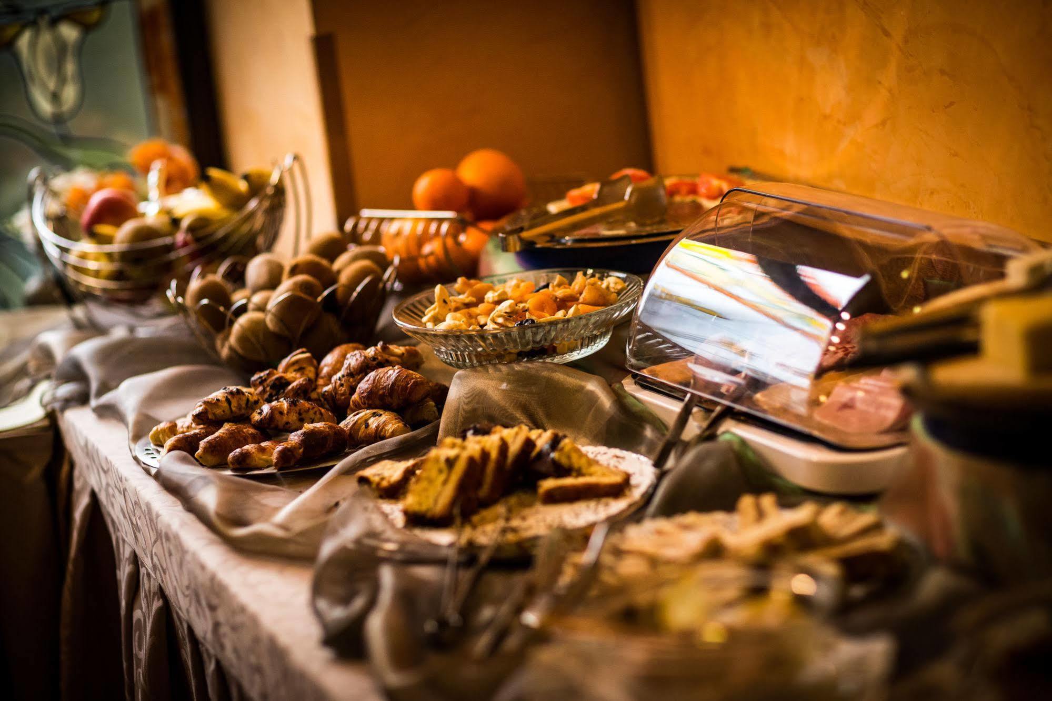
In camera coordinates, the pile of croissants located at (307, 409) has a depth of 1.236 meters.
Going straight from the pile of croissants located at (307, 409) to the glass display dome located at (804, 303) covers 0.474 meters.
